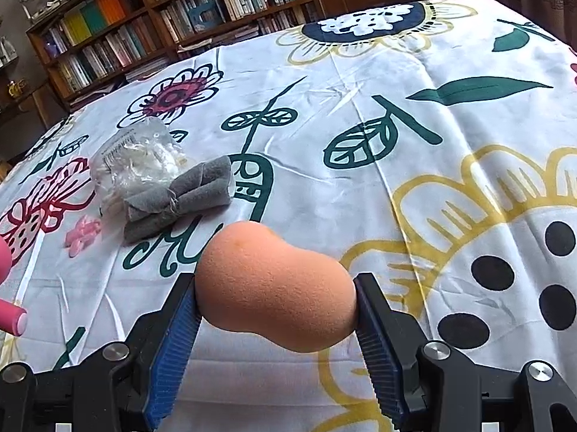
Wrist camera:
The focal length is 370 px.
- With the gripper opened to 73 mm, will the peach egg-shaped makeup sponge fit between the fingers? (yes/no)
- Yes
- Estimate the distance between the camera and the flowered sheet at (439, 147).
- From the lens, the flowered sheet is about 202 mm away.
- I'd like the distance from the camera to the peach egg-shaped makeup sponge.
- The depth of the peach egg-shaped makeup sponge is 103 mm.
